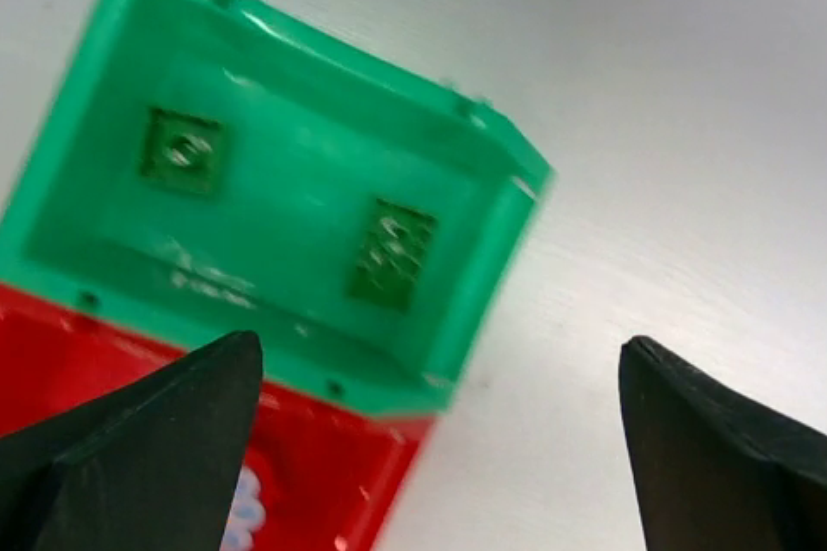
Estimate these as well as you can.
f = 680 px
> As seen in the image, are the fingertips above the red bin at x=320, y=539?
yes
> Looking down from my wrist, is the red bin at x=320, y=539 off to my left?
yes
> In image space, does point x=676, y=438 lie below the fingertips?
yes
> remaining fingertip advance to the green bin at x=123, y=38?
~12.3 centimeters
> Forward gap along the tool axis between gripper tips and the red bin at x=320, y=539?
~1.5 centimeters
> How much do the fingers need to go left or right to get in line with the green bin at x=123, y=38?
10.9 centimeters to the left
